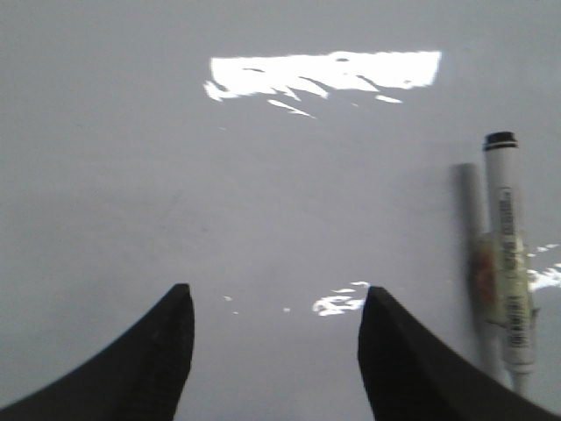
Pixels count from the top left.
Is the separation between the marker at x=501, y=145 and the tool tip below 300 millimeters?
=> yes
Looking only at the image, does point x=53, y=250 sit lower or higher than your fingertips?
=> higher
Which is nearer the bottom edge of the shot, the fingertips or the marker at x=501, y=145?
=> the fingertips
